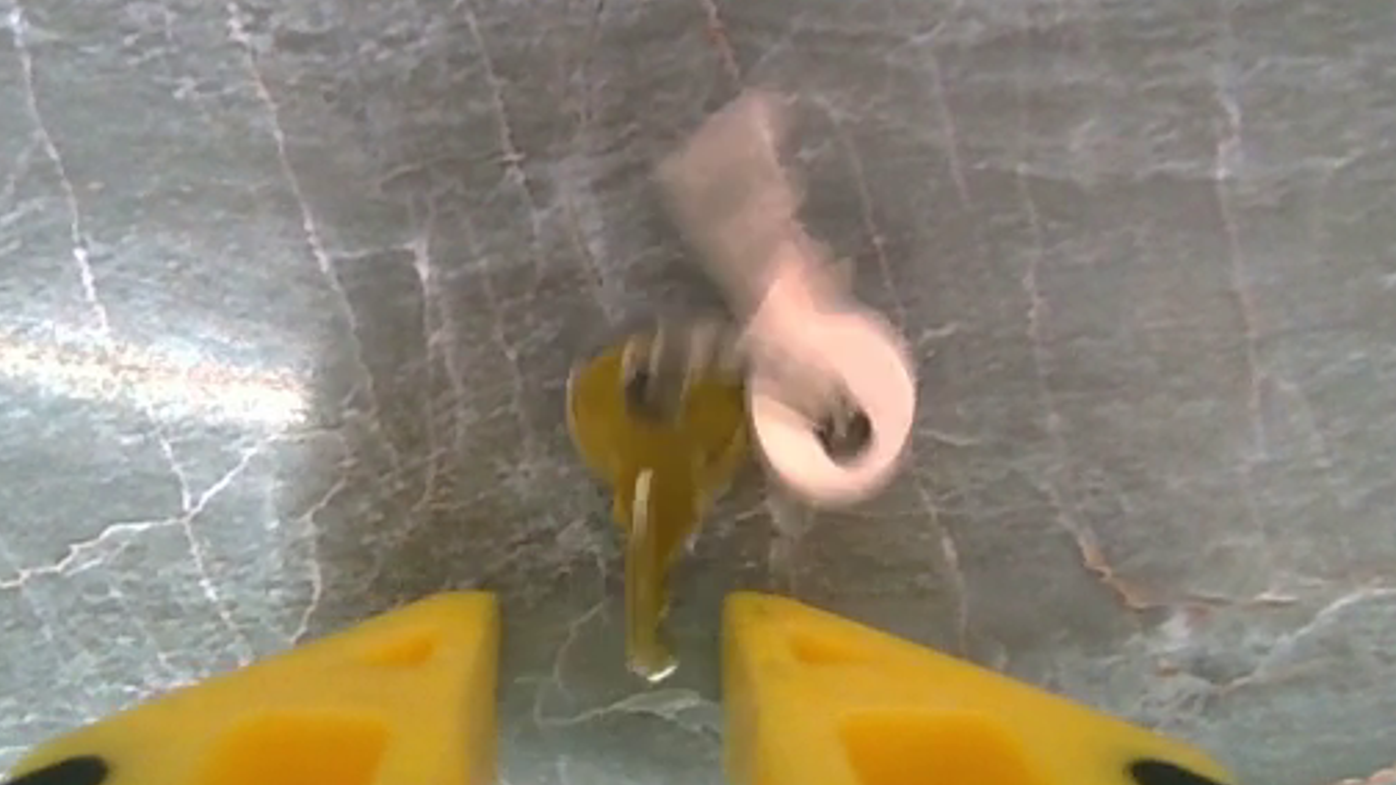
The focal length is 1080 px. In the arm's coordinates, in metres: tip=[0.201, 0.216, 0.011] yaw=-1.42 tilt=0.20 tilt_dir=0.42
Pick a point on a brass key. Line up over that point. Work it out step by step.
Brass key: pixel (645, 468)
Where the gripper would land: (618, 642)
Gap right in the picture ≈ 0.003 m
Gap up in the picture ≈ 0.017 m
Picture right, in the arm's axes = (cos(yaw), sin(yaw)) = (cos(-1.42), sin(-1.42)) = (0.150, -0.989)
Picture up, in the arm's axes = (-sin(yaw), cos(yaw)) = (0.989, 0.150)
Move = gap right × picture right + gap up × picture up = 0.003 × (0.150, -0.989) + 0.017 × (0.989, 0.150) = (0.017, 0.000) m
New position = tip + move = (0.201, 0.216) + (0.017, 0.000) = (0.218, 0.216) m
Length of the move = √(0.017² + 0.000²) = 0.017 m
Lined up to begin with (within 0.02 m)? 0.017 < 0.02, so yes
